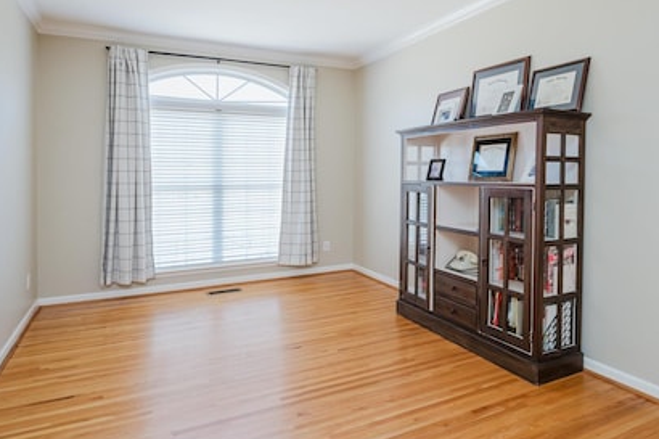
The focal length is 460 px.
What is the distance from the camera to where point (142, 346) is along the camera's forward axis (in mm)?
3515

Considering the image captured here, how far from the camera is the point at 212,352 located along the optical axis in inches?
132

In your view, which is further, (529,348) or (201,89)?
(201,89)

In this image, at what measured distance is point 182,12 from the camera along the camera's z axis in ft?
12.7

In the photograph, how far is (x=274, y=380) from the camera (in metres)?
2.89

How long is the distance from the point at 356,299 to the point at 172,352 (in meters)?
1.76

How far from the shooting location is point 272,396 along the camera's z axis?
2695 mm

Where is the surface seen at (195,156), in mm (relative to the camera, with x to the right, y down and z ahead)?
(-1407, -691, 5018)

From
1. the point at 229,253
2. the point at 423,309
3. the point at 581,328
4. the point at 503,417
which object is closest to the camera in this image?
the point at 503,417

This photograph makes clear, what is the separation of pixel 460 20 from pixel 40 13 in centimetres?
361

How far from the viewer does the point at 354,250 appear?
574 centimetres

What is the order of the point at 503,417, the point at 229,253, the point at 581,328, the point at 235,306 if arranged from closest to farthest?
the point at 503,417, the point at 581,328, the point at 235,306, the point at 229,253

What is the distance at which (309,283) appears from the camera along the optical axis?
5.15 metres

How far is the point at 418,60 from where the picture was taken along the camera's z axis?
4289mm

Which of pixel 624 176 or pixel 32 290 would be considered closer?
pixel 624 176

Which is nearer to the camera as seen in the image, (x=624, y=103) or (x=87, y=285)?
(x=624, y=103)

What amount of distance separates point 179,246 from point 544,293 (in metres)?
3.71

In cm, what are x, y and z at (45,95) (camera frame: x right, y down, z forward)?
(-260, -117, 443)

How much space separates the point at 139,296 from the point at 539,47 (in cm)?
427

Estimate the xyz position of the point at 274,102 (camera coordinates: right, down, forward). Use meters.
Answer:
(-0.62, -1.37, 5.26)

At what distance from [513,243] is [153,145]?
3678 millimetres

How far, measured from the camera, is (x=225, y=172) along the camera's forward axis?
5165 millimetres

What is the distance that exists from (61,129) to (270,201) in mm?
2135
